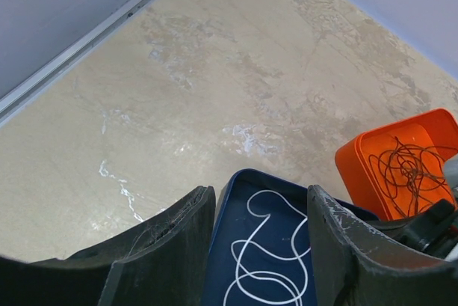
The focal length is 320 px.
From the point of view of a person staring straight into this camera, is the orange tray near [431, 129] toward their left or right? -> left
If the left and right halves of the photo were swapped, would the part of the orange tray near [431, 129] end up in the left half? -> yes
